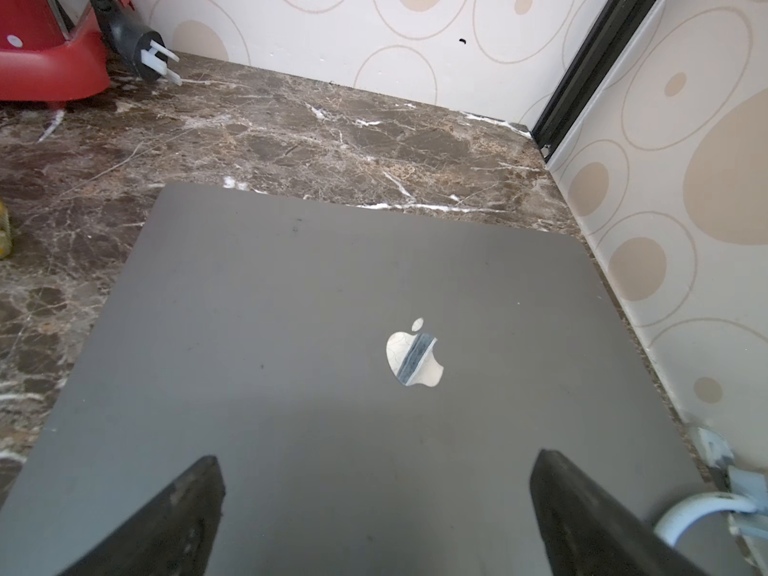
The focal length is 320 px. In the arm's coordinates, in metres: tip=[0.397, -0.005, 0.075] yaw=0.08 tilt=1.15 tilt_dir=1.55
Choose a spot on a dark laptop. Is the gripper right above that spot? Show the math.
Dark laptop: pixel (319, 324)
Going straight down, the gripper lands at: (355, 496)
Gap right in the image: about -0.023 m
Gap up in the image: about 0.073 m
Image right, in the arm's axes = (cos(yaw), sin(yaw)) = (cos(0.08), sin(0.08)) = (0.997, 0.080)
Image up, in the arm's axes = (-sin(yaw), cos(yaw)) = (-0.080, 0.997)
Move = gap right * image right + gap up * image up = -0.023 * (0.997, 0.080) + 0.073 * (-0.080, 0.997) = (-0.029, 0.071) m
Goal = tip + move = (0.397, -0.005) + (-0.029, 0.071) = (0.368, 0.066) m
Length of the move = sqrt((-0.029)^2 + 0.071^2) = 0.077 m
Lined up (within 0.02 m)? 0.077 >= 0.02, so no
